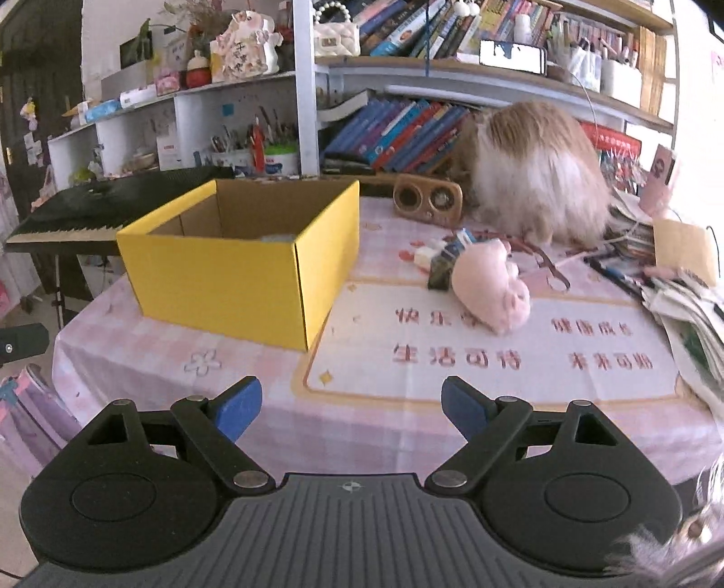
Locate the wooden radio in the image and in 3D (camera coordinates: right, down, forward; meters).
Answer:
(428, 199), at (0.144, -0.183, 0.583)

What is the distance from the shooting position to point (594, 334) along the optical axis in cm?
33.8

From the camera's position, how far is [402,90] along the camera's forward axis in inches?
25.53

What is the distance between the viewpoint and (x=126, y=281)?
45.7cm

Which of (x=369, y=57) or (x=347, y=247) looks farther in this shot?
(x=369, y=57)

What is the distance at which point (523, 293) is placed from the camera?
328 millimetres

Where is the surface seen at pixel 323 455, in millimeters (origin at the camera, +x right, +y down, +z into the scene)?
(-24, 148, 299)

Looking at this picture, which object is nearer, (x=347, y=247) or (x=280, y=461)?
(x=280, y=461)

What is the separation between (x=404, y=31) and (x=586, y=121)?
0.513 meters

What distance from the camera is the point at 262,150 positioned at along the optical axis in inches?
30.12

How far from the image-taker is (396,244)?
1.754 ft

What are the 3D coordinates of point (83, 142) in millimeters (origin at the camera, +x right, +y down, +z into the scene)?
(-1189, -708, 1034)

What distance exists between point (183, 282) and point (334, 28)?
0.633 meters

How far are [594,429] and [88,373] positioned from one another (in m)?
0.517

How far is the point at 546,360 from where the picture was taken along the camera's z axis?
31.1cm

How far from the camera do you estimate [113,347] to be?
332mm

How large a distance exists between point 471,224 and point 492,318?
0.332m

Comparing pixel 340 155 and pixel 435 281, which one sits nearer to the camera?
pixel 435 281

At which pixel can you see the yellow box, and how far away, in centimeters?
(235,281), 30.1 centimeters
